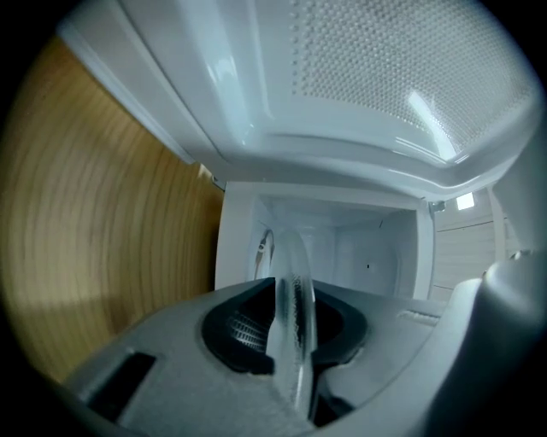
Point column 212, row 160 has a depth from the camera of 7 centimetres.
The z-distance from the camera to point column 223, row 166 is 8 centimetres.
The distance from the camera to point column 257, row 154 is 7 centimetres.
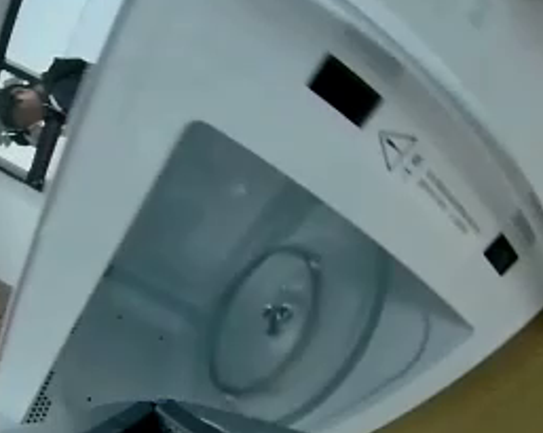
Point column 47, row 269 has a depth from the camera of 11 centimetres.
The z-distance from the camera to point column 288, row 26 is 9 centimetres.
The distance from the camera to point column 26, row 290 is 11 centimetres.
